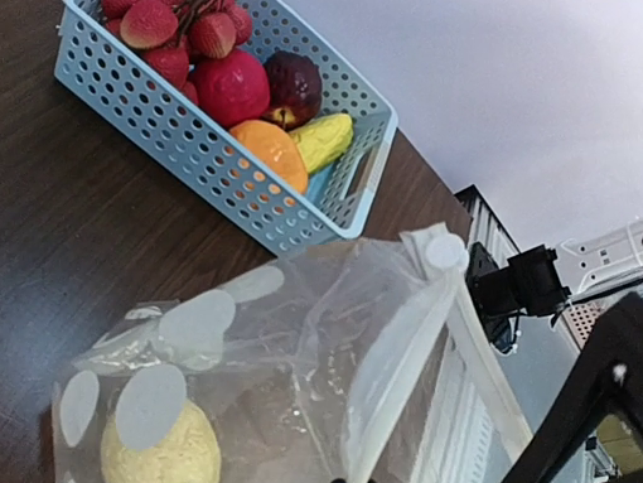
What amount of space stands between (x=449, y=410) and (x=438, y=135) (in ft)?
1.42

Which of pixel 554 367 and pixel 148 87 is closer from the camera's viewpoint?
pixel 148 87

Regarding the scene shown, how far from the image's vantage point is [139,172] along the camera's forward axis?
12.59 inches

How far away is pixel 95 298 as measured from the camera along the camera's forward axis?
0.26 m

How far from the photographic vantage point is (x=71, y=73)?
0.925 ft

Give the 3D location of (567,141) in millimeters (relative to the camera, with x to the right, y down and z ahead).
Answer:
(390, -167, 589)

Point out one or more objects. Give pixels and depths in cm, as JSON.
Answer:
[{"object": "blue basket", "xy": [174, 129], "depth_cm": 29.5}]

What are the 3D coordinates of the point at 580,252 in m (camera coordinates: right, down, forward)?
(0.298, 0.008, 0.427)

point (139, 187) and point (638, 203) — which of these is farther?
point (638, 203)

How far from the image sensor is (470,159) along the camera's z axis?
2.220 feet

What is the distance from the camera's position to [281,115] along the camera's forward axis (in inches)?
15.79

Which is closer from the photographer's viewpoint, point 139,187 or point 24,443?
point 24,443

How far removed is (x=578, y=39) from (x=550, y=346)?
546 mm

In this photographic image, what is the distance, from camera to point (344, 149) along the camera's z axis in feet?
1.47

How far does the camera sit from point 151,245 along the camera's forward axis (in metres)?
0.30

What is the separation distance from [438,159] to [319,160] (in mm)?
353

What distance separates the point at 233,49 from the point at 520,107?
45.6cm

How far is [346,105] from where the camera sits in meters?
0.46
